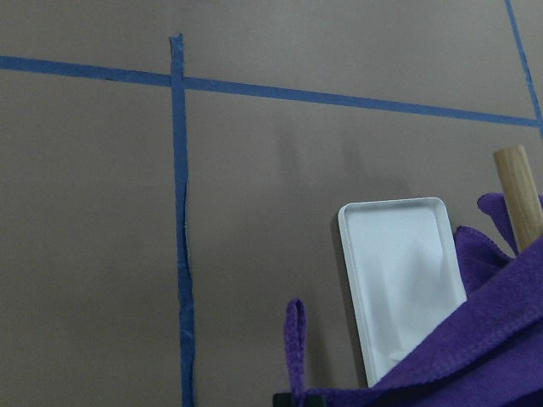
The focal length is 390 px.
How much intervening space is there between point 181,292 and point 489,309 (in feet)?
0.590

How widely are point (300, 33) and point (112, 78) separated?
167 millimetres

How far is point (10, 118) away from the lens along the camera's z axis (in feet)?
0.819

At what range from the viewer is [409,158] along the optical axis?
36.1cm

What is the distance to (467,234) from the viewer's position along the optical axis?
1.169 feet

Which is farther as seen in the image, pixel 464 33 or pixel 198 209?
pixel 464 33

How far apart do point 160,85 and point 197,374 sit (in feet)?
0.669

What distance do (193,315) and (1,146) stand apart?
16.1 centimetres

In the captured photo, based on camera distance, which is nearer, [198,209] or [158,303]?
[158,303]

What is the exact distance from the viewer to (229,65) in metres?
0.316

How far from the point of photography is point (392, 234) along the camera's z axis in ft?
1.093

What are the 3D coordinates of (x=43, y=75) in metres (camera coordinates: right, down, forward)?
(-0.152, -0.088, 0.263)

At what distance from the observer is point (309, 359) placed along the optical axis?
0.929 feet

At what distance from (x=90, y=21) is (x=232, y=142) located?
0.435ft

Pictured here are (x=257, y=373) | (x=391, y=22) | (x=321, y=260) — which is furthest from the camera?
(x=391, y=22)

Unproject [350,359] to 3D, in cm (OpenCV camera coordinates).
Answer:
(5.9, 11.5, 29.5)

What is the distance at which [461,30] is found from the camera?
1.412ft

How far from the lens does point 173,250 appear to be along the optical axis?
26.7 centimetres

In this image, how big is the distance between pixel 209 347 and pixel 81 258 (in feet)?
0.327

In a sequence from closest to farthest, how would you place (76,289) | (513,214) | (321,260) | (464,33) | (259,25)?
(513,214) → (76,289) → (321,260) → (259,25) → (464,33)

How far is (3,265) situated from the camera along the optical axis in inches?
9.07

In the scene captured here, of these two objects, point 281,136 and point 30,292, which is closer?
point 30,292

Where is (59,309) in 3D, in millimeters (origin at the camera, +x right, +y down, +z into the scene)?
(-127, 62, 235)
